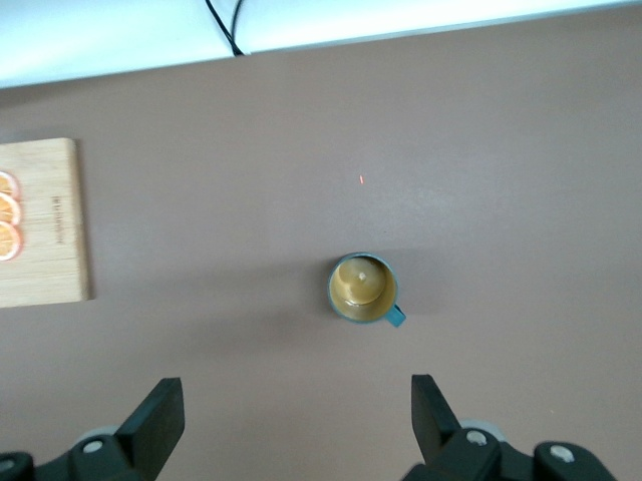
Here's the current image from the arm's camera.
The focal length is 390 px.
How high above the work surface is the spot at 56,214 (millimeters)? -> about 18 millimeters
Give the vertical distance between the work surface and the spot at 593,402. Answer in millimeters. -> about 0 millimeters
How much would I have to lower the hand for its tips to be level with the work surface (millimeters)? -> about 381 millimeters
